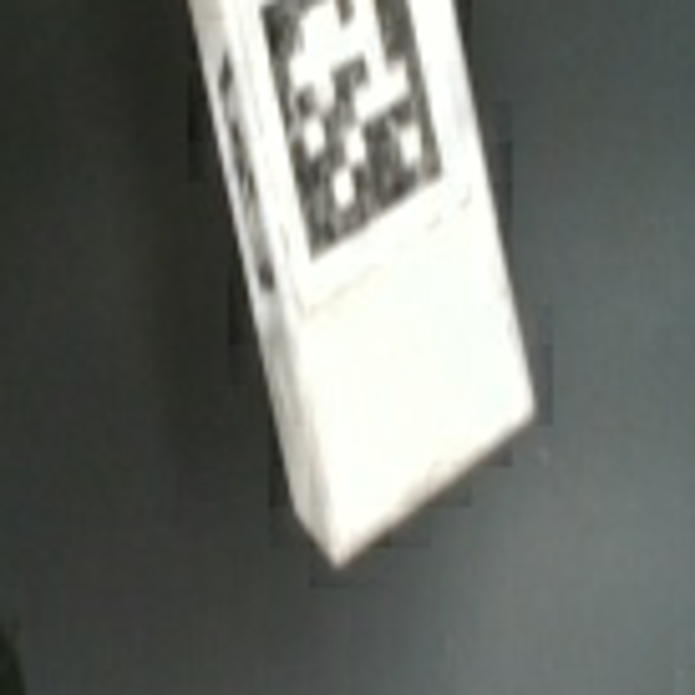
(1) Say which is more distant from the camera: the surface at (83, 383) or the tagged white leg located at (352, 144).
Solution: Of the pair the surface at (83, 383) and the tagged white leg located at (352, 144), the one farther out is the surface at (83, 383).
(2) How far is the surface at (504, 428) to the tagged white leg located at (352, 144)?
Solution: The surface at (504, 428) and the tagged white leg located at (352, 144) are 3.0 cm apart.
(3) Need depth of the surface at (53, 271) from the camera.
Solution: In camera coordinates, the surface at (53, 271) has a depth of 12.6 cm.
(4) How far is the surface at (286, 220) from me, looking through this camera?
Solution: Looking through the camera, the surface at (286, 220) is about 10.4 cm away.
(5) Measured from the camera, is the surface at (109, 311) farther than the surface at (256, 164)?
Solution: Yep
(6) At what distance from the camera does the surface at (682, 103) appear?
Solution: The camera's distance to the surface at (682, 103) comes out to 15.2 cm.
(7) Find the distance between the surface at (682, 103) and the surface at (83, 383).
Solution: From the surface at (682, 103) to the surface at (83, 383) it is 11.2 cm.
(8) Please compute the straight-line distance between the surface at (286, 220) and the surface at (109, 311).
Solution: From the surface at (286, 220) to the surface at (109, 311) it is 3.9 cm.
